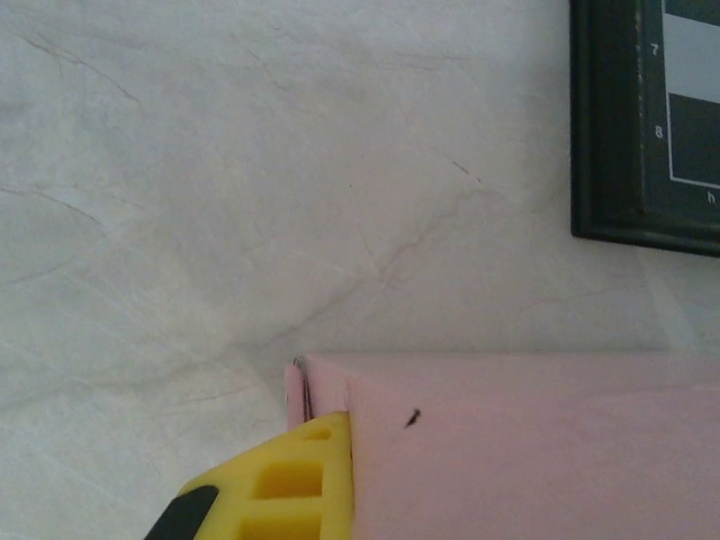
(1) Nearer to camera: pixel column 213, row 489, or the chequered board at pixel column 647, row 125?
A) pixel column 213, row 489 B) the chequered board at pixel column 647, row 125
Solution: A
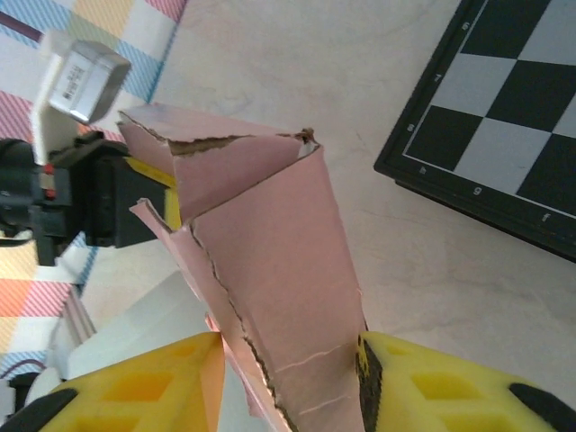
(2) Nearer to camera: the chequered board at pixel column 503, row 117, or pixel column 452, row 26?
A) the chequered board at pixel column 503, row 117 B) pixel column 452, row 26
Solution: A
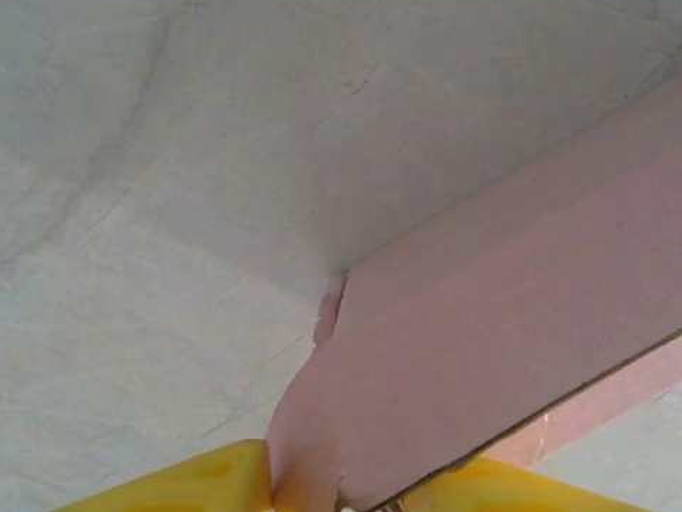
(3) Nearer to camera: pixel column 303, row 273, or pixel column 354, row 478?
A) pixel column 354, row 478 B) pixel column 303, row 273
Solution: A
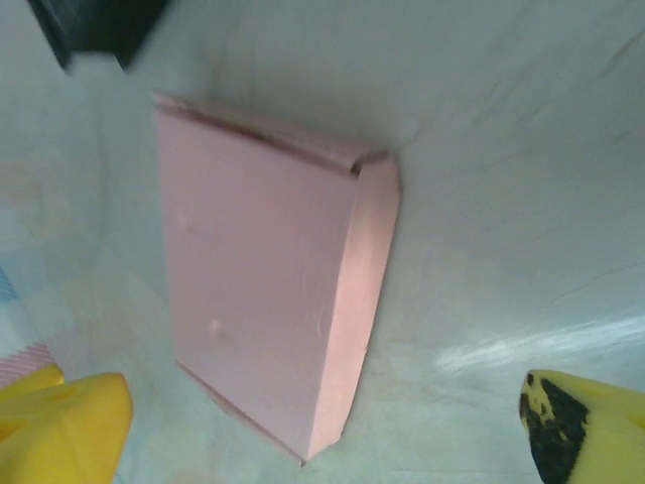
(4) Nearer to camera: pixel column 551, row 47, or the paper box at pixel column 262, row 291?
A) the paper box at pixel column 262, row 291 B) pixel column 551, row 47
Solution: B
